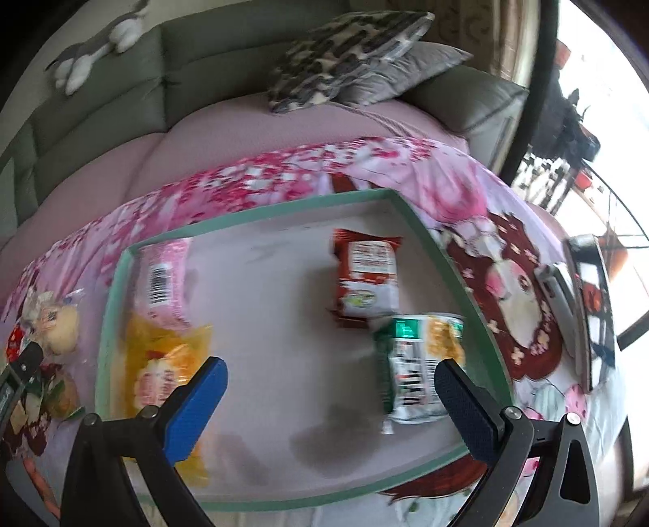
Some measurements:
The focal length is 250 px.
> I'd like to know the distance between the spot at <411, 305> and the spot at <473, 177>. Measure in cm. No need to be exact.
27
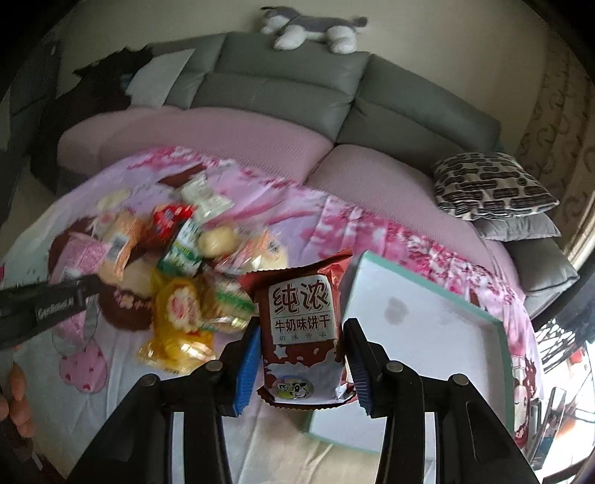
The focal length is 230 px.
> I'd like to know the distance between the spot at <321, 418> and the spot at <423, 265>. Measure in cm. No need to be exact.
30
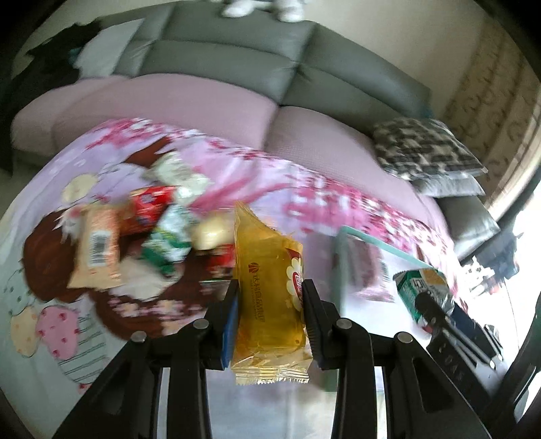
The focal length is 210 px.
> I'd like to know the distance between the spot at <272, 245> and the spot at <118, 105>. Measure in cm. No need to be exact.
65
